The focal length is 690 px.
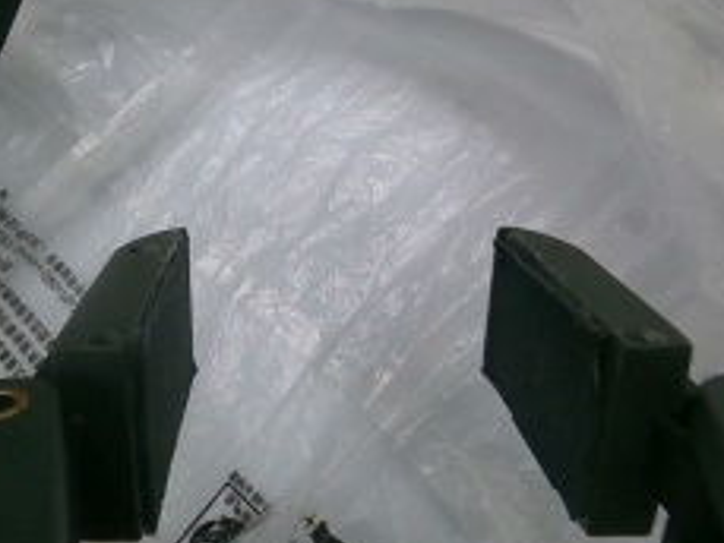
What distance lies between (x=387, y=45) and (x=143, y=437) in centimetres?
15.0

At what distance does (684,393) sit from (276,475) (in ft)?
0.30

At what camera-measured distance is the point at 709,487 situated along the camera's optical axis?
0.214ft

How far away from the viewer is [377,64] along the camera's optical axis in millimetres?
191

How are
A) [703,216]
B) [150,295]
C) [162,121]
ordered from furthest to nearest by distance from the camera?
[162,121]
[703,216]
[150,295]

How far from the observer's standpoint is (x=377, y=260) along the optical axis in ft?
0.53

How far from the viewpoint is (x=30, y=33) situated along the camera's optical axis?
229 millimetres

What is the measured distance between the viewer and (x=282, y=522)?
0.14 m

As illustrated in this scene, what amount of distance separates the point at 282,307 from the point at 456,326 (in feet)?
0.13

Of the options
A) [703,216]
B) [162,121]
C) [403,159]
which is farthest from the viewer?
[162,121]

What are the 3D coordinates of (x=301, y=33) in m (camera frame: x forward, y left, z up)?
(0.204, 0.018, 0.071)

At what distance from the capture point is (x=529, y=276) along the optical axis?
0.09m

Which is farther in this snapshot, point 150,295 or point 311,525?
point 311,525

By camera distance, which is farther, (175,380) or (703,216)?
(703,216)

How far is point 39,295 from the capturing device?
0.18 m

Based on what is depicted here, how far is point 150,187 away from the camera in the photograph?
187 millimetres

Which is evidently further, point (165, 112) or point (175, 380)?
point (165, 112)

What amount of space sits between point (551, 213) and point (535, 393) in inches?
3.13

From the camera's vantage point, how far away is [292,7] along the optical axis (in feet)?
0.69

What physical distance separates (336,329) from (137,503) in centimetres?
8.7

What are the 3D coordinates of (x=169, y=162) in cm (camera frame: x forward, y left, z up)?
(19.1, 5.5, 3.1)

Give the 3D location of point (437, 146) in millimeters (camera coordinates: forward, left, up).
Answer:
(174, -19, 31)

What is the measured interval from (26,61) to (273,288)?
0.13m
